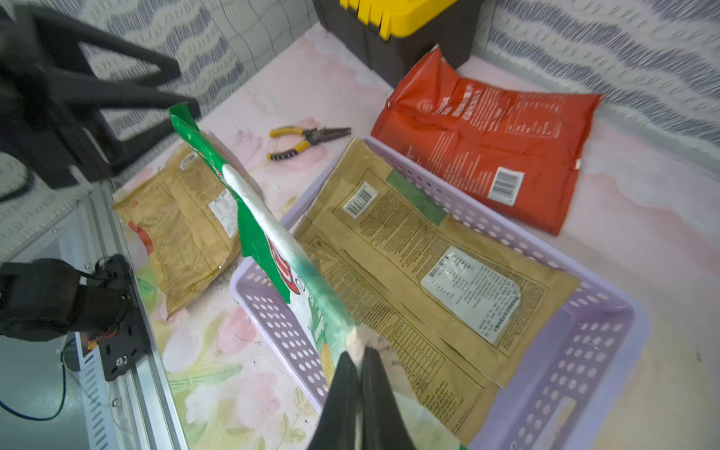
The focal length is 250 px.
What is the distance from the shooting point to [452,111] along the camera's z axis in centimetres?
39.7

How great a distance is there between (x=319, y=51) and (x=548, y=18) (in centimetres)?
41.9

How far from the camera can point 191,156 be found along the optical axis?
489 millimetres

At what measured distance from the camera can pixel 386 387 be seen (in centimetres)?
7.3

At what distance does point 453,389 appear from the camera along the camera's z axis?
0.238m

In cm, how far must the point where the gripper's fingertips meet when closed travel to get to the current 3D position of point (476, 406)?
20.9

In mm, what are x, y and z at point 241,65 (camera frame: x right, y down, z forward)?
(-276, -345, 602)

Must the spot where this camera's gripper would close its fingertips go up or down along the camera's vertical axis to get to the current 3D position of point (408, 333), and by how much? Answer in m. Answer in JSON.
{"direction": "down", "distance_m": 0.063}

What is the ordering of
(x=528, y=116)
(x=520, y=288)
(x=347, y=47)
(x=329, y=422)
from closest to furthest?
(x=329, y=422), (x=520, y=288), (x=528, y=116), (x=347, y=47)

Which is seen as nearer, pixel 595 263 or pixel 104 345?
pixel 595 263

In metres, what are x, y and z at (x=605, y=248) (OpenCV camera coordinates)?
(0.302, 0.032, 0.304)

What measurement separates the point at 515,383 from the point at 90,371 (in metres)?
0.606

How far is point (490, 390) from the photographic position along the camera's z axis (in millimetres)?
235

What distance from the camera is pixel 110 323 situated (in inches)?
15.57

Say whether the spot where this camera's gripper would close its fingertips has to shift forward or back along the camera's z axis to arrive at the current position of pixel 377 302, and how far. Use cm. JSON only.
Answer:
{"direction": "forward", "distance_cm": 19.7}

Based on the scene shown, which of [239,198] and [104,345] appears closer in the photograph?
[239,198]

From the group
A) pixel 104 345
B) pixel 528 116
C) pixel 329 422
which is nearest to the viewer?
pixel 329 422

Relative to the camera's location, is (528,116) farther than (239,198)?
Yes

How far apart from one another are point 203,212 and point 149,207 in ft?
0.374

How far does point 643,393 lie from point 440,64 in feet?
1.449

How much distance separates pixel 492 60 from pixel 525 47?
5.2 centimetres

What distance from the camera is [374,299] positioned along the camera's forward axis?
0.294 meters

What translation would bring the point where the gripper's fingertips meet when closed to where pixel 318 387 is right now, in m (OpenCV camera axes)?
(-0.040, 0.110, 0.165)

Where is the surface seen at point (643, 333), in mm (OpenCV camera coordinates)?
(235, 86, 205)

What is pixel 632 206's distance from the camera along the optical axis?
313 millimetres

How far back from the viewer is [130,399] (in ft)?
1.203

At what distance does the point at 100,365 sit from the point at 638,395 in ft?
2.304
